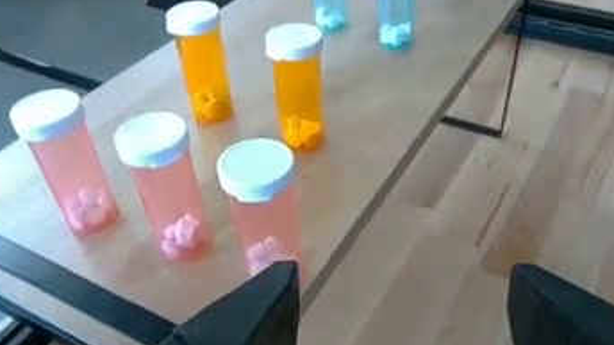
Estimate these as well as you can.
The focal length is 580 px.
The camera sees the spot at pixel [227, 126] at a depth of 331 millimeters.
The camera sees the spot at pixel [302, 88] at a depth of 288 millimeters.
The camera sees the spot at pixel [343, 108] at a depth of 336 millimeters.
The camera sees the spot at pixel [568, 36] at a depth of 662 millimeters.
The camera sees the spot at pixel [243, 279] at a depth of 243 millimeters.
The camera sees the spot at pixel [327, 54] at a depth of 384 millimeters.
